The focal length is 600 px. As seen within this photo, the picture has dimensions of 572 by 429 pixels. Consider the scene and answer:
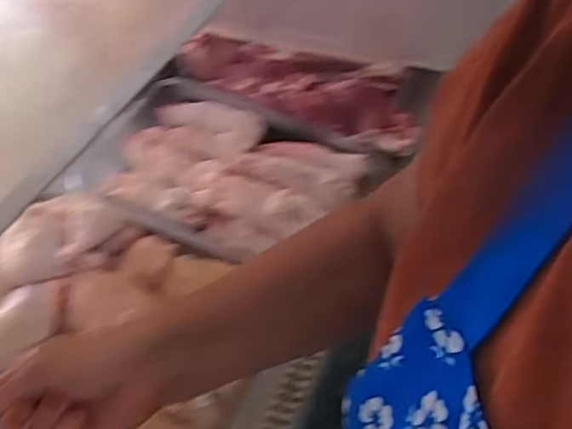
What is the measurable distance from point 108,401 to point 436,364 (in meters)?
0.231

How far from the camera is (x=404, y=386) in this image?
0.907 feet

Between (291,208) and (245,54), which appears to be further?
(245,54)

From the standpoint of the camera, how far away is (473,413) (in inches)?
9.01

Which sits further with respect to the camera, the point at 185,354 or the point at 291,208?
the point at 291,208

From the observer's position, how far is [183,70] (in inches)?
42.48

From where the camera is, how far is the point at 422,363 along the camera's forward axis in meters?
0.268

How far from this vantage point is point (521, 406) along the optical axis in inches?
8.47

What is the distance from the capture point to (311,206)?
2.685 feet

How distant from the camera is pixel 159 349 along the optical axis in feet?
1.301

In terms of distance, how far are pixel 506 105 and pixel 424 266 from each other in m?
0.086

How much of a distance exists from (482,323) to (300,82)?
2.936 feet

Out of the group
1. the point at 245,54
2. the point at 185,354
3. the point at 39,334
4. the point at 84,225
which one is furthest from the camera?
the point at 245,54

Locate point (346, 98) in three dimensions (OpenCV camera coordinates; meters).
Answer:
(0.103, -0.196, 1.016)

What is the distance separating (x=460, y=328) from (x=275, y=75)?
0.909m

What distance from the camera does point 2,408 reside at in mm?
383

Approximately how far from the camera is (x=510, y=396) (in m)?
0.220

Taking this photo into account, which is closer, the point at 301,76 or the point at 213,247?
the point at 213,247

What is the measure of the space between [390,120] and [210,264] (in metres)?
0.401

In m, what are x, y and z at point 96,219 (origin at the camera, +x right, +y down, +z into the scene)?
(-0.253, 0.006, 0.805)

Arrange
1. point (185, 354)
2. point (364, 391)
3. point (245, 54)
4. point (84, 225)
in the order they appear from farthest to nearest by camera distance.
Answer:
1. point (245, 54)
2. point (84, 225)
3. point (185, 354)
4. point (364, 391)

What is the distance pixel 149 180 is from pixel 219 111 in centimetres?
17.6

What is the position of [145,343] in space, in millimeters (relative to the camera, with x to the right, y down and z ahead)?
(-92, 85, 396)
